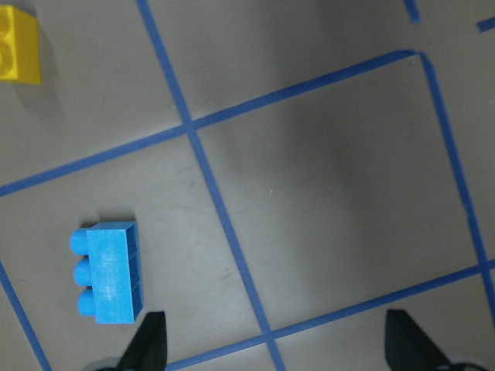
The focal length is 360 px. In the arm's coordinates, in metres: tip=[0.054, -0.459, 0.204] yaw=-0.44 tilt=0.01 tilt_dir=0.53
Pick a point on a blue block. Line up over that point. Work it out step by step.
Blue block: at (107, 270)
Where the gripper would land: (261, 221)
Offset right in the picture ≈ -0.150 m
Offset up in the picture ≈ -0.038 m
Picture right, in the arm's axes = (cos(yaw), sin(yaw)) = (cos(-0.44), sin(-0.44)) = (0.905, -0.426)
Picture up, in the arm's axes = (-sin(yaw), cos(yaw)) = (0.426, 0.905)
Move = offset right × picture right + offset up × picture up = -0.150 × (0.905, -0.426) + (-0.038) × (0.426, 0.905) = (-0.152, 0.030) m
Target = tip + move = (0.054, -0.459) + (-0.152, 0.030) = (-0.098, -0.429) m
Length of the move = √((-0.152)² + 0.030²) = 0.155 m
Lined up already (within 0.02 m)? 0.155 ≥ 0.02, so no
